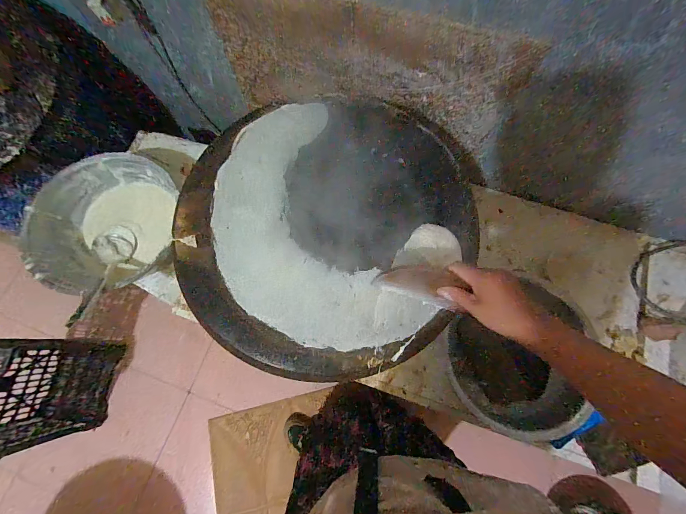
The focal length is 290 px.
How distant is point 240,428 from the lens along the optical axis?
108.9 cm

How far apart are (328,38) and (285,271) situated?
48.9cm

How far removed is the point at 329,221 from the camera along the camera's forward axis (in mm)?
508

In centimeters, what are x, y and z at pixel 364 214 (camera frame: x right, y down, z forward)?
(3.7, -7.4, 50.8)

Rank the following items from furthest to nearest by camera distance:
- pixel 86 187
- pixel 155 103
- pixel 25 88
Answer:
pixel 155 103, pixel 86 187, pixel 25 88

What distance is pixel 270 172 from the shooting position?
0.530m

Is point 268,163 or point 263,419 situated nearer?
point 268,163

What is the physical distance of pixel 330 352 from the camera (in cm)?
45.4

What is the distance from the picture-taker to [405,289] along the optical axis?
0.476m

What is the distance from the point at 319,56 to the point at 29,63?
0.625m

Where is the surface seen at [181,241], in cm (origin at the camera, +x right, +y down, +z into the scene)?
(-27.1, -2.5, 49.2)

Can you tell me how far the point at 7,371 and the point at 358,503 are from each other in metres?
1.181

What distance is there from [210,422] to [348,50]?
1.238 m

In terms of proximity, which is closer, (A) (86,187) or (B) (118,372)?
(A) (86,187)

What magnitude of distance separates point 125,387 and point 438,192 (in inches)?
51.78

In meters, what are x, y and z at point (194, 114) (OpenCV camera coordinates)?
(-0.479, -0.460, 0.945)

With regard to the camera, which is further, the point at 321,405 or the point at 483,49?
the point at 321,405

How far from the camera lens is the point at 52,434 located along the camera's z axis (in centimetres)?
91.5

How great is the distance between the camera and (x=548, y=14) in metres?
0.453

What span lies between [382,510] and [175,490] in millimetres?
1064

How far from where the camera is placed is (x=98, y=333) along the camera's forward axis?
1.133m

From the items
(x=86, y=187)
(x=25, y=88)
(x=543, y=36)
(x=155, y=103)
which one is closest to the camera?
(x=543, y=36)

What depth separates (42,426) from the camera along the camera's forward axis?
0.920 meters
